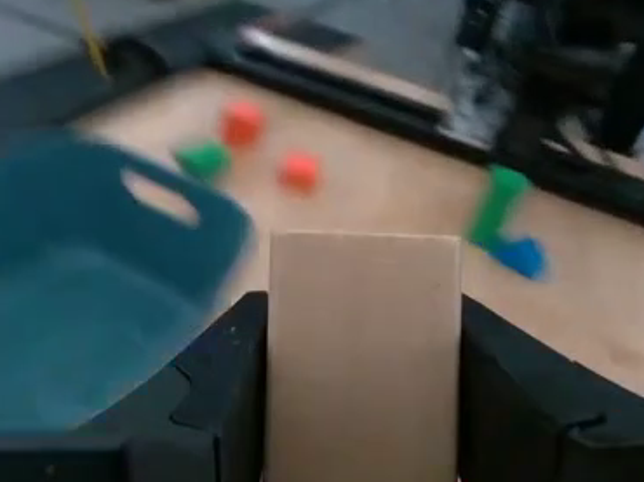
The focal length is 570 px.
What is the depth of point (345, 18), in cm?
384.6
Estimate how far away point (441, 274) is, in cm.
8.6
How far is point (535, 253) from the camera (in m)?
0.45
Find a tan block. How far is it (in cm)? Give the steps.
Location: (361, 376)
Edges: (267, 378), (457, 382)
Apparent size = √((457 - 267)² + (382 - 378)²) = 190 px
True size ≈ 2.9 cm
Distance = focal length · true size / apparent size = 570 · 2.9 / 190 = 8.7 cm
